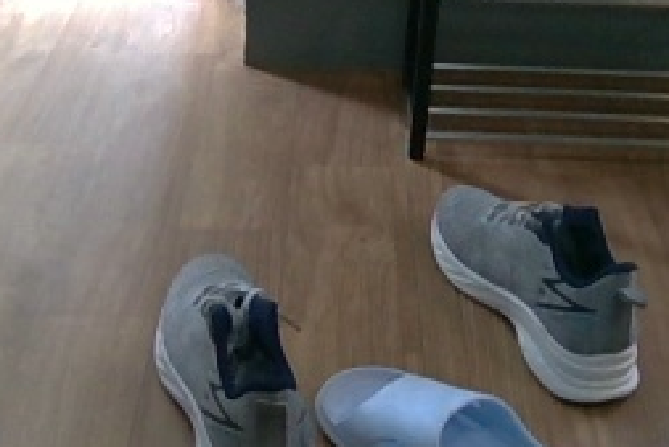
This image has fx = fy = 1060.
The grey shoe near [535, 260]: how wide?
10.2 cm
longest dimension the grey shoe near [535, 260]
21.7 cm
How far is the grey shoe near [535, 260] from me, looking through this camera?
85.7 cm
